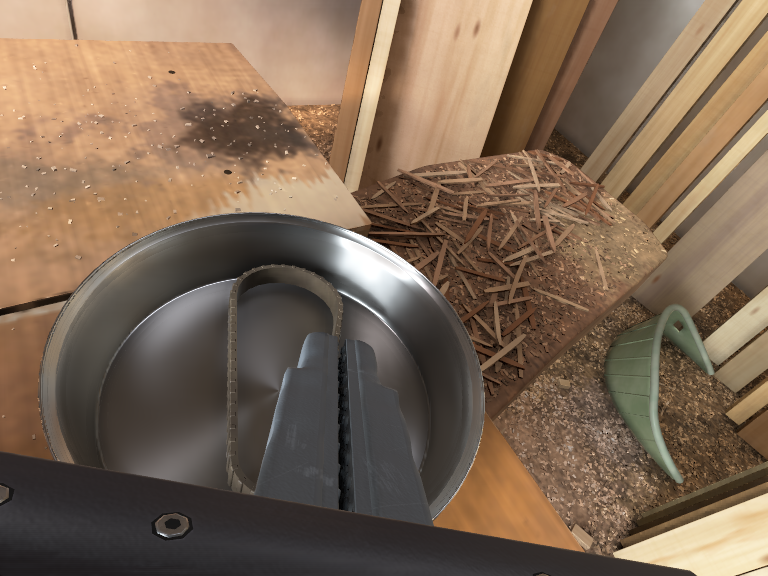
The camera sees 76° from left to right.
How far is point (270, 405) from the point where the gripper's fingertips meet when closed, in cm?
3.2

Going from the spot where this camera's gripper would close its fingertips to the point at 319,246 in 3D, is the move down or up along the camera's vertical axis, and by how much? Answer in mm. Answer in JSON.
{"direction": "up", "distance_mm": 49}

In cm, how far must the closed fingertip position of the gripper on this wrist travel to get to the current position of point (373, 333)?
5.2

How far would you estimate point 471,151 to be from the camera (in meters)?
1.240

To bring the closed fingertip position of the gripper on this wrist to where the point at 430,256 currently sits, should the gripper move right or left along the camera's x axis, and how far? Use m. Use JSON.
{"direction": "right", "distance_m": 0.056}

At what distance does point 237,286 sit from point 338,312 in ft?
0.141

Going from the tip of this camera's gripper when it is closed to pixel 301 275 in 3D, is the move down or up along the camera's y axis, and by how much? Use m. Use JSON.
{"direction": "up", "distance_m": 0.035}

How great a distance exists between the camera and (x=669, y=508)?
3.458 ft

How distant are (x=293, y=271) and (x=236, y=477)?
104 millimetres

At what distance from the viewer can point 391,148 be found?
1.219m

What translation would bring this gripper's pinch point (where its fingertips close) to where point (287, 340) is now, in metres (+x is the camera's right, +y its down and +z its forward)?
(-0.024, -0.006, 0.033)

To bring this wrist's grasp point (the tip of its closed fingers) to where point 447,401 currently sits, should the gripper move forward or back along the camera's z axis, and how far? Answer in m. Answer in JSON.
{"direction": "forward", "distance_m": 0.019}

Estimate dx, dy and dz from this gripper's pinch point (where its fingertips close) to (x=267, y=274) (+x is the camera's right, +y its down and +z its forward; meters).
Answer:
(-0.034, -0.035, 0.040)

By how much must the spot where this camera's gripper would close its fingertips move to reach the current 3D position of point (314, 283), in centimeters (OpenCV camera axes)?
(-1.3, -3.1, 4.5)

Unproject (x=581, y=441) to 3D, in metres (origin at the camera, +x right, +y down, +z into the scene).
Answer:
(0.480, 0.373, 1.204)

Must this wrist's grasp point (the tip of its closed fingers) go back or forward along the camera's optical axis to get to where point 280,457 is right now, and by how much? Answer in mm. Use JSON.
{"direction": "back", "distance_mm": 85}

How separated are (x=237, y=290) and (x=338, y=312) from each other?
1.67 inches

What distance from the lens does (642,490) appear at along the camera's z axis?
1.160 meters

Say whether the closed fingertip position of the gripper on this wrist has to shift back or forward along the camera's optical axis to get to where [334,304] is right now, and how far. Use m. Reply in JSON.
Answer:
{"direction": "forward", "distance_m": 0.037}

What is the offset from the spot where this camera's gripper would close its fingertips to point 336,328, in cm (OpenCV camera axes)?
(-0.1, -1.2, 2.0)
